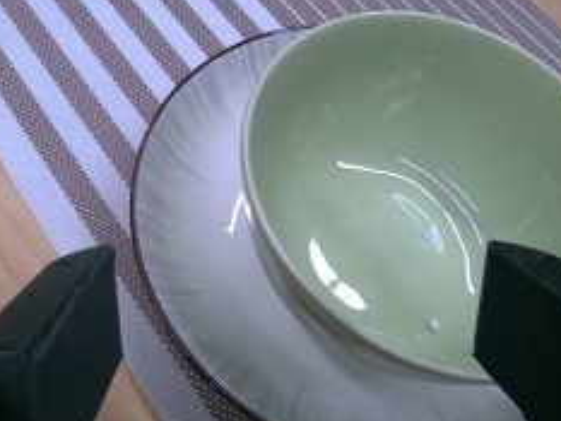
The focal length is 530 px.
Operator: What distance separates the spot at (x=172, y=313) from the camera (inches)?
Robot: It's 6.3 in away.
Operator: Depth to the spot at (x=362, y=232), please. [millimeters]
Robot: Around 222 mm.
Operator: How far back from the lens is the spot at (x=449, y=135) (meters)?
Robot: Close to 0.213 m.
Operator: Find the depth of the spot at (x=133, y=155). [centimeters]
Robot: 21.9 cm, roughly.
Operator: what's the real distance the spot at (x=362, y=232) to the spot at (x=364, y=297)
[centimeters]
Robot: Around 2.9 cm, point to point.
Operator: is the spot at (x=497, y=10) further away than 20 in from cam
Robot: nope
